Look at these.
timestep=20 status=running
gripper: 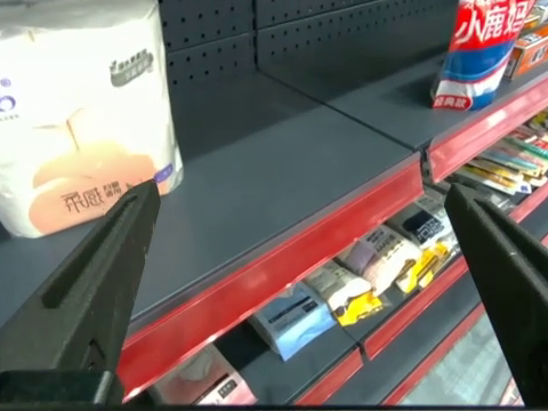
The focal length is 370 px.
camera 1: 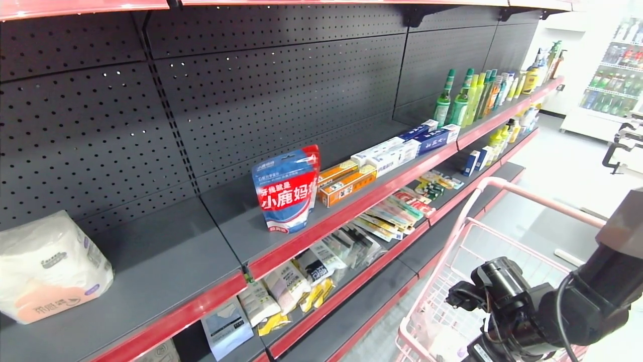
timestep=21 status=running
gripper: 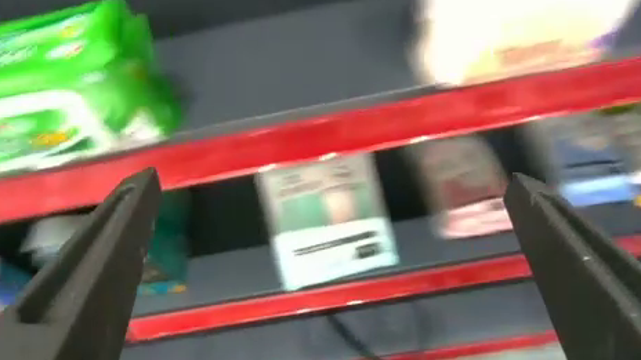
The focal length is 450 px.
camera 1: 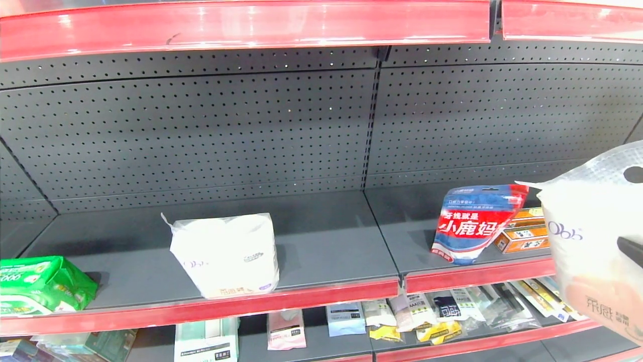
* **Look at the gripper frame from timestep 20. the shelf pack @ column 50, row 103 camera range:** 10.3 inches
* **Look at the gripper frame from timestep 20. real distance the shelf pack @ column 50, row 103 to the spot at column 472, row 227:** 10.7 inches
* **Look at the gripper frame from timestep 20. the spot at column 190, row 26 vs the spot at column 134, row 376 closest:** the spot at column 134, row 376
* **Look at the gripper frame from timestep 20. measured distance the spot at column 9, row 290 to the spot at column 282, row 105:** 14.0 inches
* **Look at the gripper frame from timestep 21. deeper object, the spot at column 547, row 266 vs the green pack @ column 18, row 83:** the green pack @ column 18, row 83
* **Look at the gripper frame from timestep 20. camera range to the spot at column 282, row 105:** 19.4 inches
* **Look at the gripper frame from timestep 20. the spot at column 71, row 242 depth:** 12.6 inches
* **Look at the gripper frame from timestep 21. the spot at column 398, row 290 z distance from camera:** 28.7 inches
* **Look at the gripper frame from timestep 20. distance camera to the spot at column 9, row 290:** 11.2 inches
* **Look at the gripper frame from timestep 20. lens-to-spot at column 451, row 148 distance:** 16.9 inches
